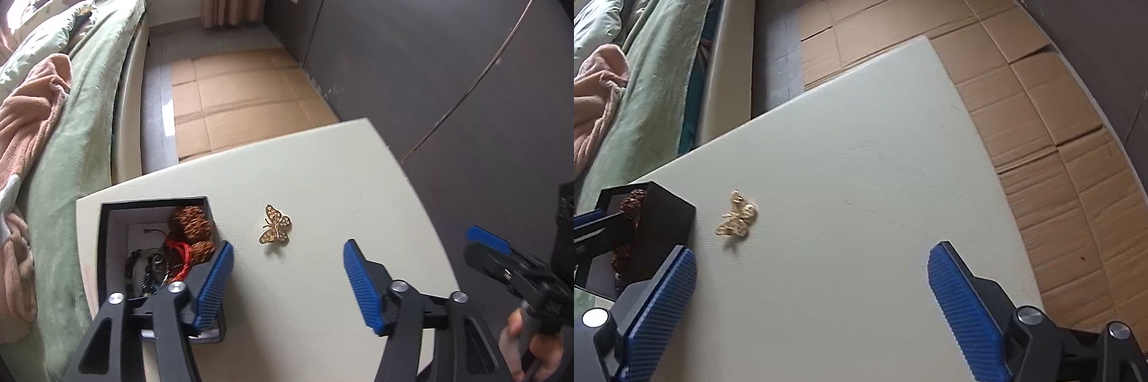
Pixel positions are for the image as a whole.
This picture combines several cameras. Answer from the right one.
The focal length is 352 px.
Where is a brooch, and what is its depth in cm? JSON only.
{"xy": [736, 220], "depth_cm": 29.2}
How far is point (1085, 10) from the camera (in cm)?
48.0
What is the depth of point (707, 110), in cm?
76.7
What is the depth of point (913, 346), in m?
0.17
